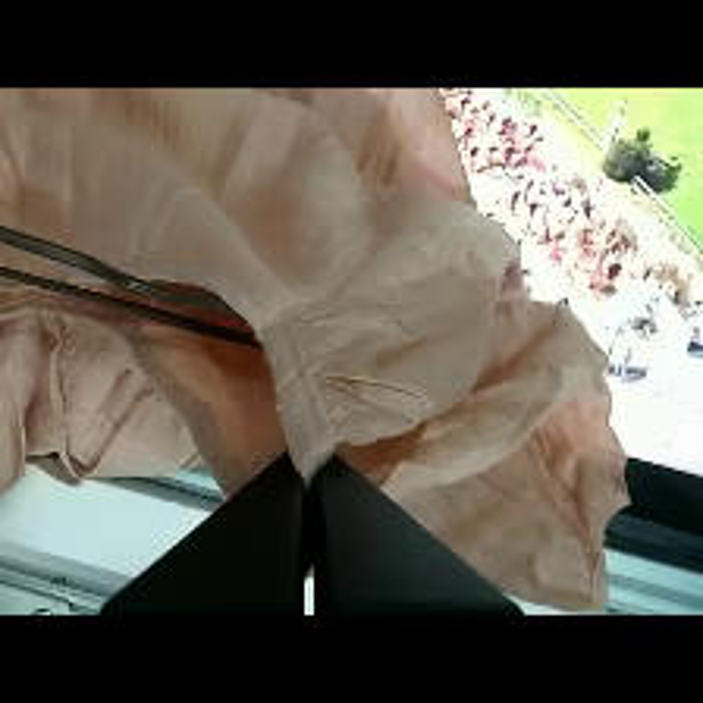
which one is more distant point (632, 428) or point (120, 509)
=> point (120, 509)
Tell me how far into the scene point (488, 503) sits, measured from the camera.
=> ~43.4 centimeters
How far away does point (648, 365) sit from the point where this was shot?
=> ~39.5 centimeters
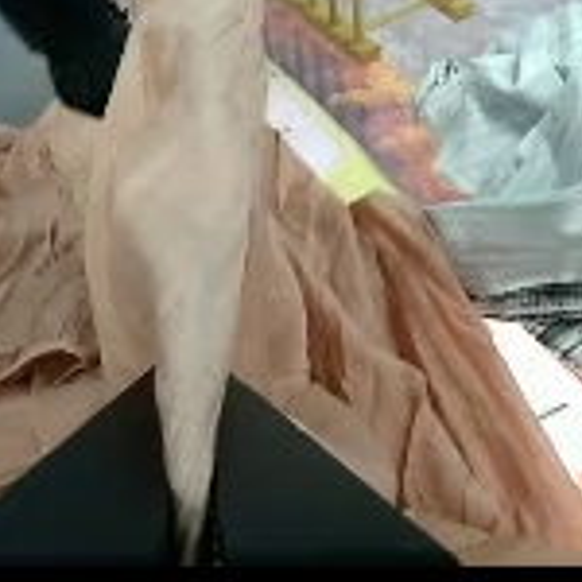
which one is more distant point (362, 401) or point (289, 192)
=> point (289, 192)
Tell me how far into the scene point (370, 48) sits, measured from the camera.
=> ~81.3 centimeters
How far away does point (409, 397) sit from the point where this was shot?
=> ~53.7 centimeters
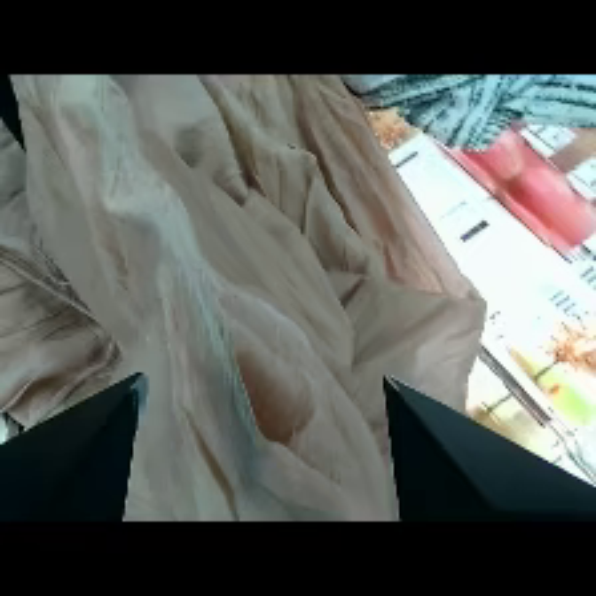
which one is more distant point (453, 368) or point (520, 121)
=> point (520, 121)
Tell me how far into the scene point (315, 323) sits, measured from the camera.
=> ~43.4 centimeters
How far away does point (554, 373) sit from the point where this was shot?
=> ~41.7 centimeters
